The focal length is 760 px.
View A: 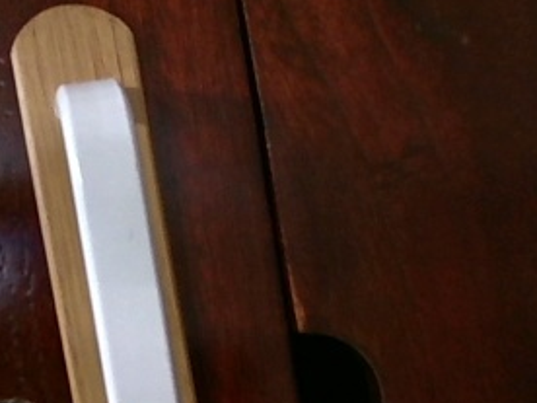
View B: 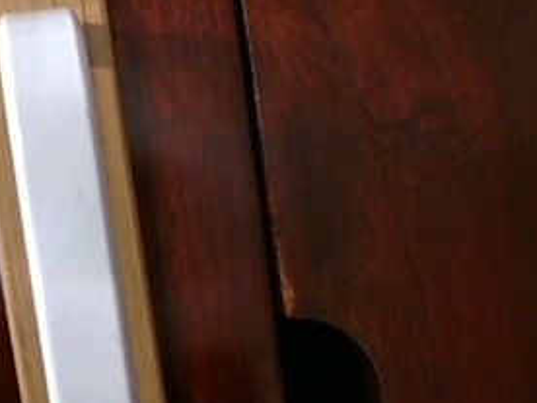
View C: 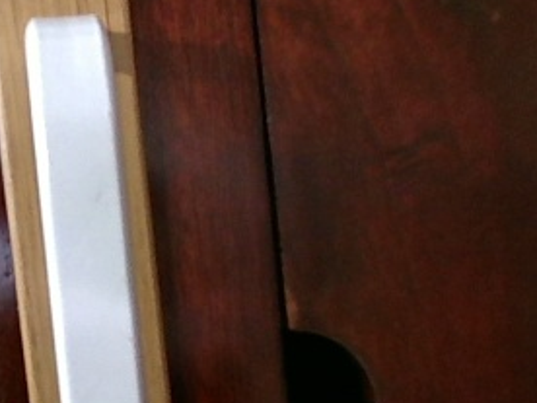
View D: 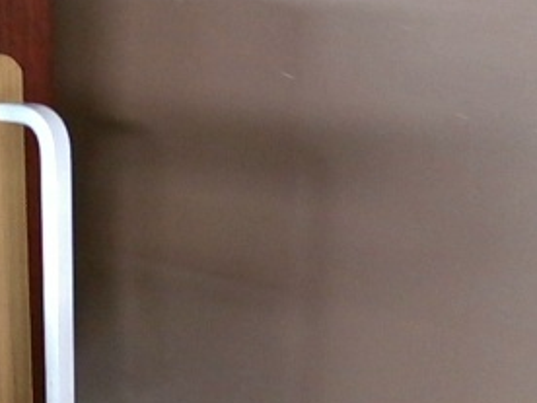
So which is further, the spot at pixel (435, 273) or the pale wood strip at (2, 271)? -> the spot at pixel (435, 273)
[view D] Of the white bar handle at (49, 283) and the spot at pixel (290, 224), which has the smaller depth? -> the white bar handle at (49, 283)
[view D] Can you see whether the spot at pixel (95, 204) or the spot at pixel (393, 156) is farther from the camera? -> the spot at pixel (95, 204)
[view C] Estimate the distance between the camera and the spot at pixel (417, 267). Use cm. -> 17 cm
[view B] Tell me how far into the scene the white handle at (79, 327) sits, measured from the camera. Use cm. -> 12 cm
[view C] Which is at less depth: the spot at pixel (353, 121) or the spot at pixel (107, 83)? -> the spot at pixel (107, 83)
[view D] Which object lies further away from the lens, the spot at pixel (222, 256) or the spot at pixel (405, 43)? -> the spot at pixel (222, 256)
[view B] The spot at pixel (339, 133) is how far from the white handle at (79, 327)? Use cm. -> 7 cm
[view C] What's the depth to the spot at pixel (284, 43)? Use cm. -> 16 cm
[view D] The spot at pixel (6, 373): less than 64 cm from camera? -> yes
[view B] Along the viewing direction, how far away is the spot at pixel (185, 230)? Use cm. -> 15 cm
